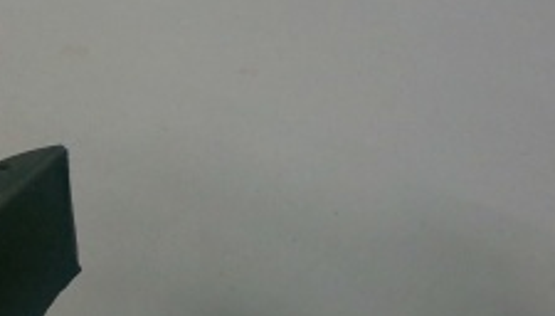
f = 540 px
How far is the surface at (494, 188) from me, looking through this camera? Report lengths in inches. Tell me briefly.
Along the camera's viewing axis, the surface at (494, 188) is 6.0 inches out.
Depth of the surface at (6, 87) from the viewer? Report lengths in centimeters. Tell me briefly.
From the lens, the surface at (6, 87) is about 16.7 centimeters away.
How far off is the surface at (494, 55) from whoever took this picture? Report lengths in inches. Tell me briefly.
Measured from the camera, the surface at (494, 55) is 7.2 inches away.
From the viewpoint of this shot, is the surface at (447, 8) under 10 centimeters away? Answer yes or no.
No
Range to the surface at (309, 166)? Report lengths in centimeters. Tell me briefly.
The z-distance from the camera to the surface at (309, 166) is 15.4 centimeters.
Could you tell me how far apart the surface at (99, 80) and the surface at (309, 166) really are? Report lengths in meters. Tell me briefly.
The distance from the surface at (99, 80) to the surface at (309, 166) is 0.073 meters.
